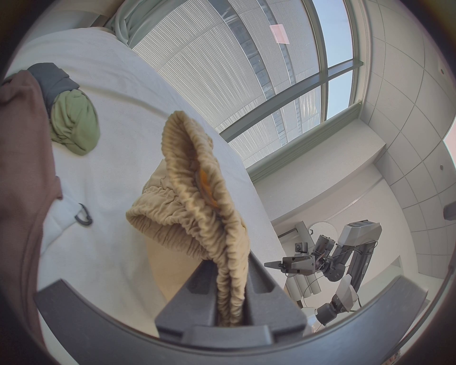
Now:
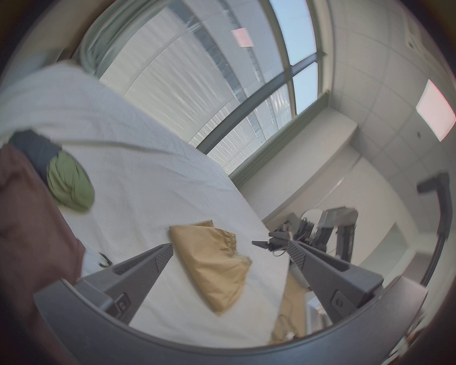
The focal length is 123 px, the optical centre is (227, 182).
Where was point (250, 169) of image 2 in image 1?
[269, 167]
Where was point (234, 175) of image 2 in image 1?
[250, 170]
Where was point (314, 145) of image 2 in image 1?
[338, 155]
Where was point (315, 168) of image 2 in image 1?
[335, 180]
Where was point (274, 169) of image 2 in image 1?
[293, 172]
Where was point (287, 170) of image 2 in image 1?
[306, 176]
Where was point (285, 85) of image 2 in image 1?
[318, 88]
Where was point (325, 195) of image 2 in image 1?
[339, 210]
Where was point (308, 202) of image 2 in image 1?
[320, 214]
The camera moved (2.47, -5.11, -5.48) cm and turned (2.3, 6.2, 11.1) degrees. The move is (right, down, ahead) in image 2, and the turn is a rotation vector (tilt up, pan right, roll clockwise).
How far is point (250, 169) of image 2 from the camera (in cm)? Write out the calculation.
In image 1: (269, 167)
Lens distortion: small
Without the rotation = (269, 167) rotated by (-2.3, -6.2, -11.1) degrees = (251, 166)
Shift in y = 166 - 169 = -3 px, too small to triangulate
Estimated depth: about 213.1 cm
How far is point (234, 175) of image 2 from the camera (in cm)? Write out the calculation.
In image 1: (250, 170)
Lens distortion: small
Without the rotation = (250, 170) rotated by (-2.3, -6.2, -11.1) degrees = (234, 172)
Shift in y = 172 - 175 = -3 px, too small to triangulate
Estimated depth: about 201.5 cm
